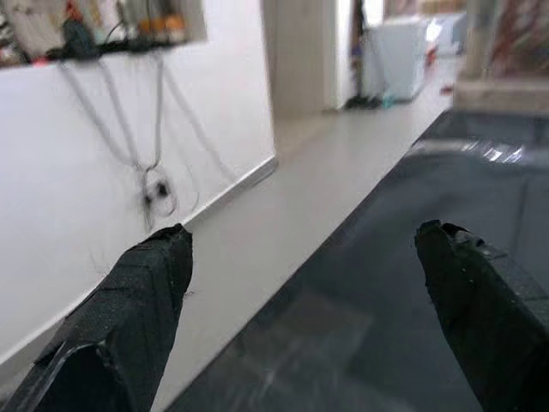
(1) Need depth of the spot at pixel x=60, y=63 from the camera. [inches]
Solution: approximately 37.4 inches
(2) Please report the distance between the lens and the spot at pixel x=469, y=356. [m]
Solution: approximately 0.077 metres
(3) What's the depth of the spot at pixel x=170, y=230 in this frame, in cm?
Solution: approximately 9.6 centimetres
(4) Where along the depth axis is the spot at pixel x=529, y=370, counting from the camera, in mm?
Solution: approximately 63 millimetres
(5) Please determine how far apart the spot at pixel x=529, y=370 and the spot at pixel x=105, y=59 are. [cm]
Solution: approximately 122.1 centimetres
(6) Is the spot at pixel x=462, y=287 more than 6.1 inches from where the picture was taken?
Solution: no
